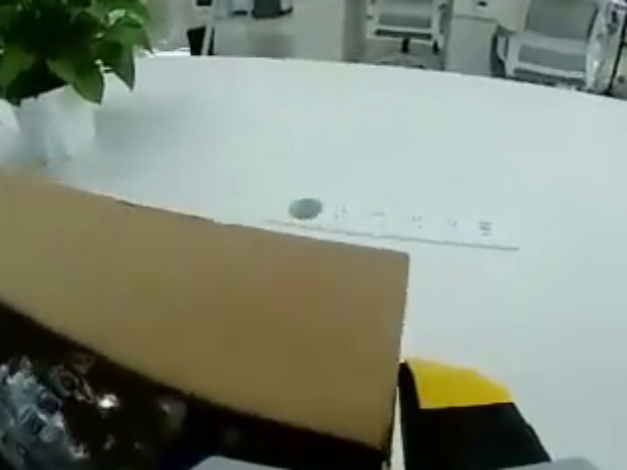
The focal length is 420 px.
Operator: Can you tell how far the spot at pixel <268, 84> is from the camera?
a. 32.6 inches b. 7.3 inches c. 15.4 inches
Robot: a. 32.6 inches
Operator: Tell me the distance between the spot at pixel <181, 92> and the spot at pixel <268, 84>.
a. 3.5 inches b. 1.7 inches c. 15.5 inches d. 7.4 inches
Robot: d. 7.4 inches
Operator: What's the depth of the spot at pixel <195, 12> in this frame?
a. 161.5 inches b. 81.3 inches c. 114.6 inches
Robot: a. 161.5 inches
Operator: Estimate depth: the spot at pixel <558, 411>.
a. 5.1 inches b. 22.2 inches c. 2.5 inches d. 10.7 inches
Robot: d. 10.7 inches
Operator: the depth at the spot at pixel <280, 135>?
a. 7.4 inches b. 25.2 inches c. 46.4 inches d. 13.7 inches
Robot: b. 25.2 inches
